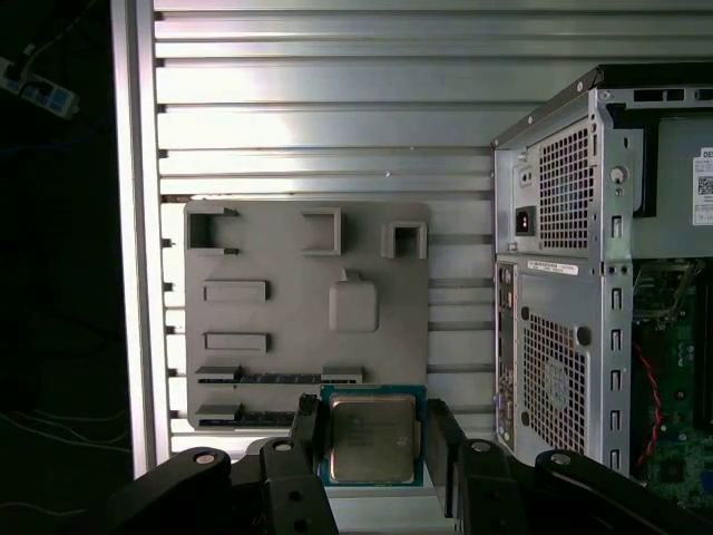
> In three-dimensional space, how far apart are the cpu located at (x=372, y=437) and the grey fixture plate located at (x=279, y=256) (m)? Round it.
0.26 meters
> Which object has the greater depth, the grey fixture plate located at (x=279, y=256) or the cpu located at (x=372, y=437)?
The grey fixture plate
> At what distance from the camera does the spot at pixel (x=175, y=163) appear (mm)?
393 millimeters
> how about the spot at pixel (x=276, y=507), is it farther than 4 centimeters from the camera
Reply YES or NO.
YES
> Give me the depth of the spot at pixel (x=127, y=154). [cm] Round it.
39 centimeters
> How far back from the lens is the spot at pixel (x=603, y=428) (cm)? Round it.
23 centimeters
